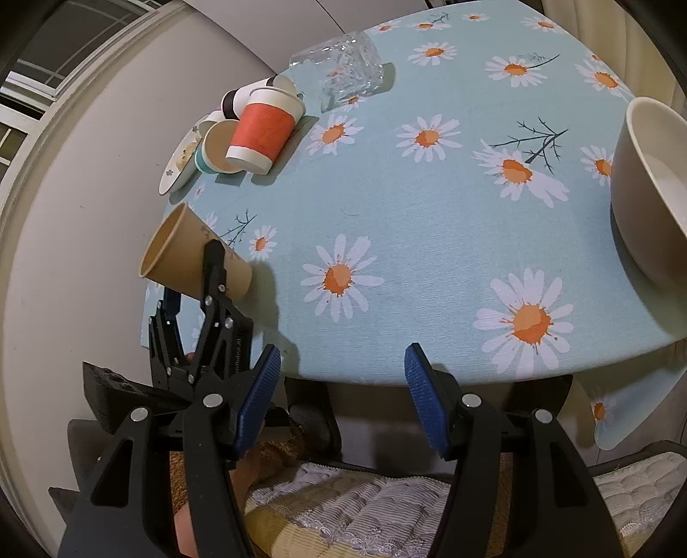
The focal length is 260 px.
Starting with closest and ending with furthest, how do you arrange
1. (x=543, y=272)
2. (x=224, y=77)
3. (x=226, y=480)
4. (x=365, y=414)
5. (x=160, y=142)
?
(x=226, y=480), (x=543, y=272), (x=365, y=414), (x=160, y=142), (x=224, y=77)

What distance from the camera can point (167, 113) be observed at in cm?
69.1

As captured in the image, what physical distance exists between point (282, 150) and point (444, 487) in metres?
0.541

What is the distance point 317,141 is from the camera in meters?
0.250

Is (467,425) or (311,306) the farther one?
(311,306)

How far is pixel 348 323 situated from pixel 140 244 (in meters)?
0.798

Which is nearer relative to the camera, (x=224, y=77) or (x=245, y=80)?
(x=224, y=77)

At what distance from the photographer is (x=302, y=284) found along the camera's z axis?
210 millimetres

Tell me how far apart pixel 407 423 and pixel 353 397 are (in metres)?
0.152

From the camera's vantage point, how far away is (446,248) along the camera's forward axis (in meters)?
0.154

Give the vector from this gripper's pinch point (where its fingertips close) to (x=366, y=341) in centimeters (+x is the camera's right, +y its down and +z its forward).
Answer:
(1.6, -0.1, 4.0)

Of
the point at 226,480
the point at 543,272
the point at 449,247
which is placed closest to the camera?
the point at 226,480

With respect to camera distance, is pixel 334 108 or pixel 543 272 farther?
pixel 334 108

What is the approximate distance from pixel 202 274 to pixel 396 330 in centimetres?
14.4

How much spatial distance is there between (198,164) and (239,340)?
30.4 cm

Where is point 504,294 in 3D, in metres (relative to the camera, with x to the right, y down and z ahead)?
(0.093, 0.005, 0.129)

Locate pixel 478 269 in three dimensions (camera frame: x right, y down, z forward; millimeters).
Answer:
(81, -10, 141)

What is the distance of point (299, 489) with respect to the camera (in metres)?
0.344

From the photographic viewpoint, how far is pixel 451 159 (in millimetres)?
164

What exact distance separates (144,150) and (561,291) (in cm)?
107.0

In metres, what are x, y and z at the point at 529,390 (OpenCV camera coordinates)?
(0.347, 0.192, 0.365)

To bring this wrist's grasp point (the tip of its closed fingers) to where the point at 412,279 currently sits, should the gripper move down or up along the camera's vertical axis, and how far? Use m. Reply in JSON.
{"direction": "up", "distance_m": 0.041}

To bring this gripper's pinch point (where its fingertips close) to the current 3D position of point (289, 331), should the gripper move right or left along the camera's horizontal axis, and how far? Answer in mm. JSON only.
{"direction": "left", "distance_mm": 42}

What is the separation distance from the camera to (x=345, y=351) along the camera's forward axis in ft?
0.576

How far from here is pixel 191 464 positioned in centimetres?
4.5

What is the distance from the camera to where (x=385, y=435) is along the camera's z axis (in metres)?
0.540

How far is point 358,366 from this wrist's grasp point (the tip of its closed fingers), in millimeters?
44
